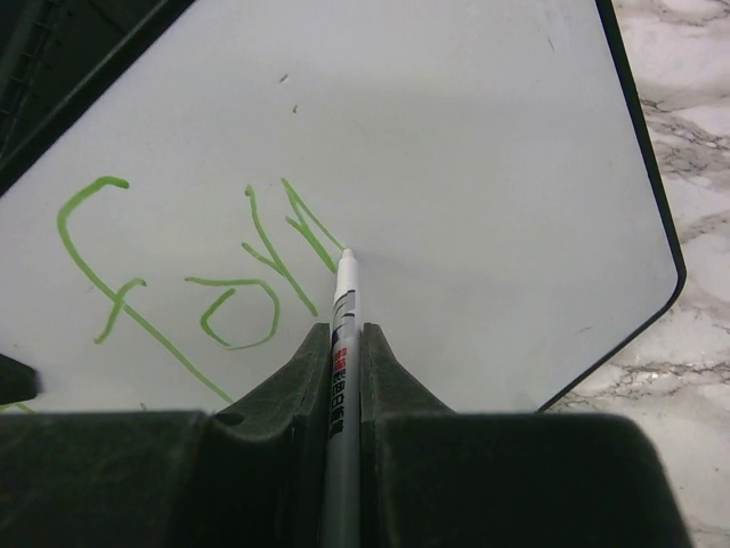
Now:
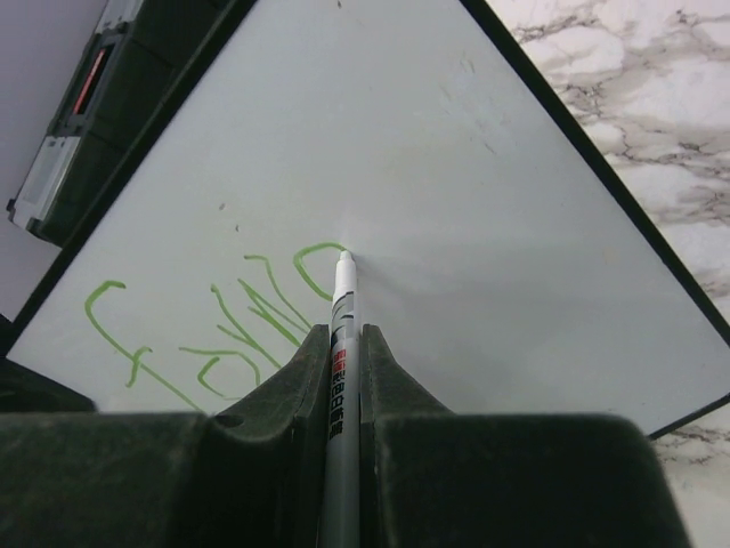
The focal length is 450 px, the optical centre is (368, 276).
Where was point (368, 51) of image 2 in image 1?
out of view
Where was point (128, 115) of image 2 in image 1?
out of view
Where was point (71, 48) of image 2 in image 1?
out of view
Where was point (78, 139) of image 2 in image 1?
out of view
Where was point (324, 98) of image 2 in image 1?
out of view
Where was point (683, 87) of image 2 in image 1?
[639, 45]
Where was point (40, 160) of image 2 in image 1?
out of view
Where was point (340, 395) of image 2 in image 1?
on the gripper
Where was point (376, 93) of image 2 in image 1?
out of view
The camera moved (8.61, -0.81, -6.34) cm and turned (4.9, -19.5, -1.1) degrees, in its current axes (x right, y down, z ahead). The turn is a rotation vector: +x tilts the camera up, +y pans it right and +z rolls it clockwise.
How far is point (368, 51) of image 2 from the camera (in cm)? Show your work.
Match in image 1: out of view, so can't triangulate
Depth ≈ 14.7 cm
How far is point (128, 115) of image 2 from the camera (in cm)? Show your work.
Match in image 1: out of view, so can't triangulate
Depth ≈ 51.2 cm
